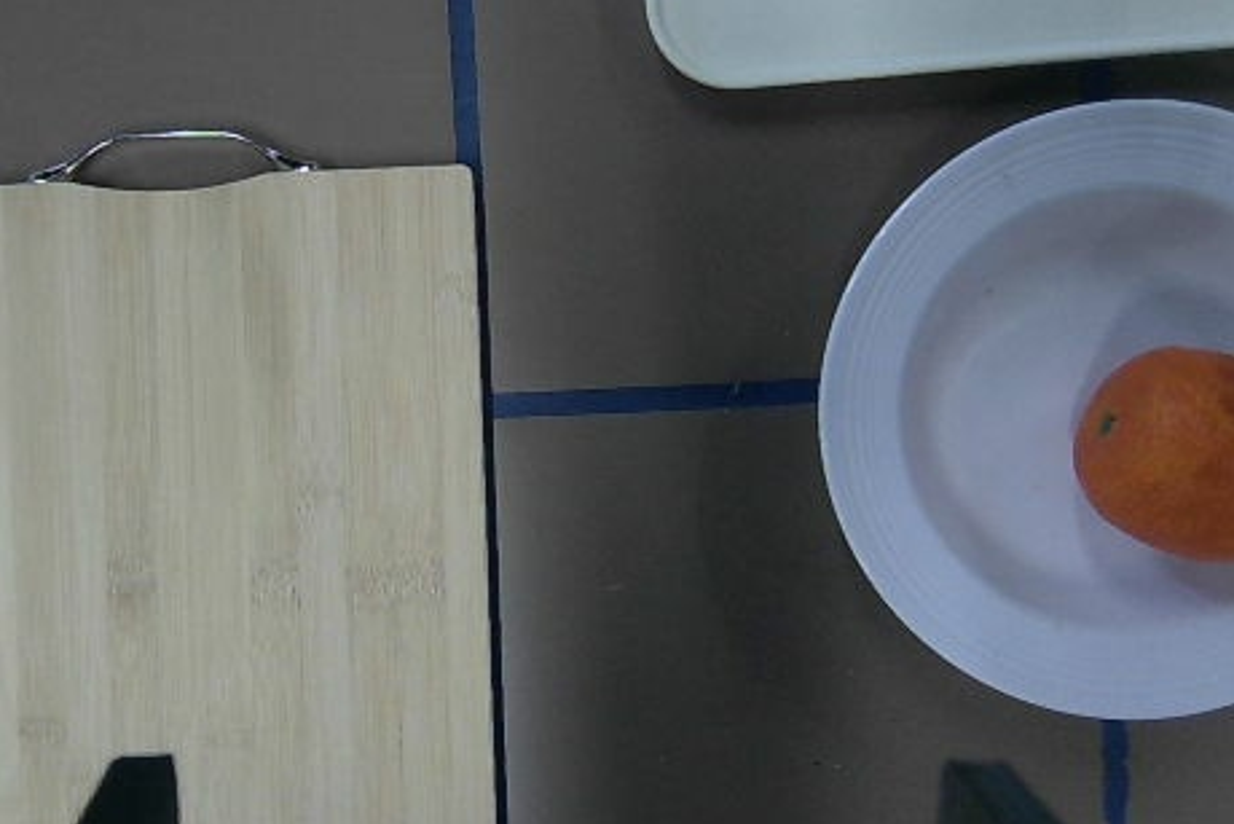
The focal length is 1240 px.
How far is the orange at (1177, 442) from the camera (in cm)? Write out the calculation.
Real size: about 7.6 cm
Edge pixels: (1177, 347), (1177, 554)
Apparent size = 554 - 347 = 207 px
Distance = focal length * real size / apparent size = 1240 * 7.6 / 207 = 45.5 cm
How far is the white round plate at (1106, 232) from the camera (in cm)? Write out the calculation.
Real size: about 21.9 cm
Edge pixels: (1050, 114), (1050, 707)
Apparent size = 707 - 114 = 593 px
Distance = focal length * real size / apparent size = 1240 * 21.9 / 593 = 45.8 cm
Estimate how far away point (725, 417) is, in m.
0.491
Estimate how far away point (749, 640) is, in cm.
49.2
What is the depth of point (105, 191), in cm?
50.2
